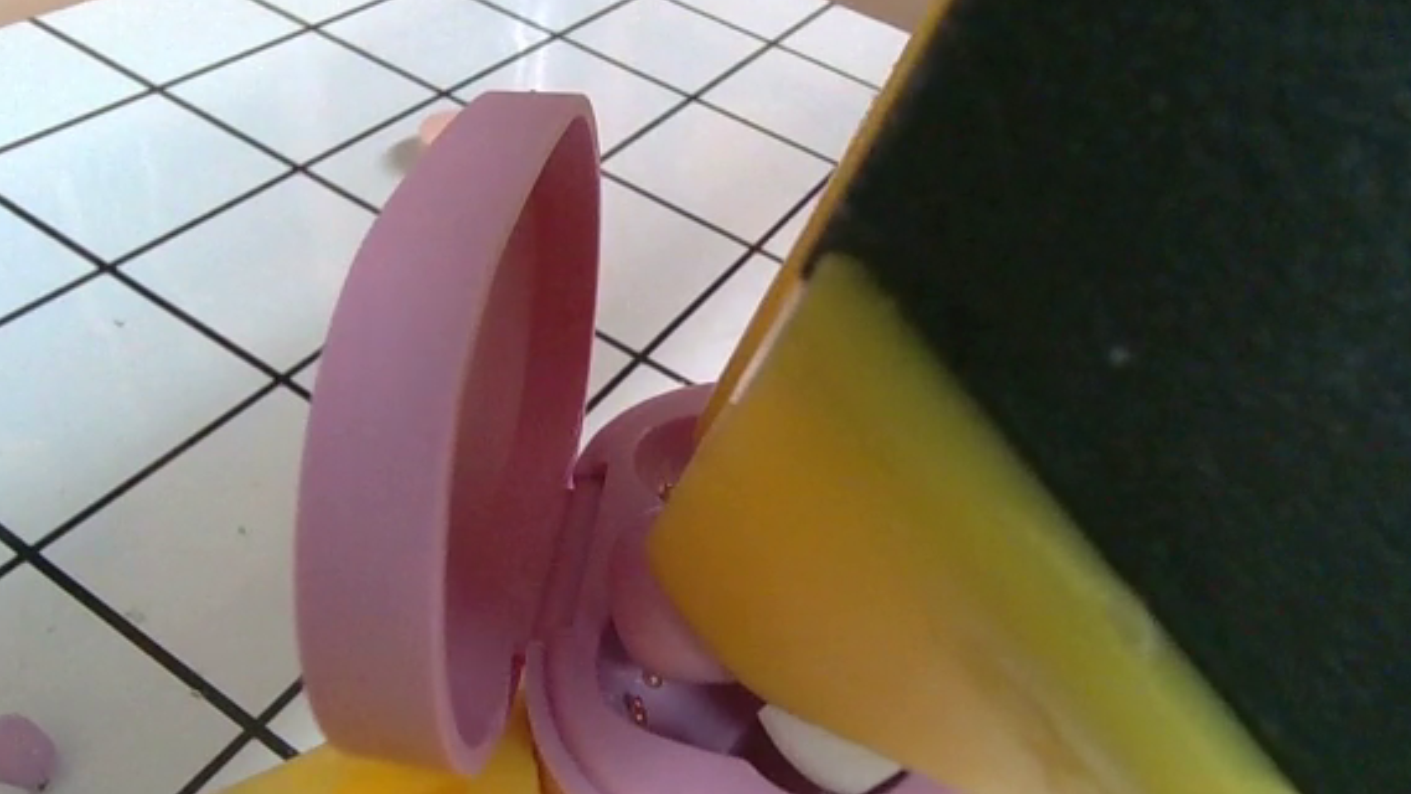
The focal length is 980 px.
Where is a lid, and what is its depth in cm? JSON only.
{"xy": [455, 368], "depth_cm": 5.3}
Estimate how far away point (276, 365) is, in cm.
38.0
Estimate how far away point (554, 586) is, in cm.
8.1
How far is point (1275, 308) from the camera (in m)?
0.030
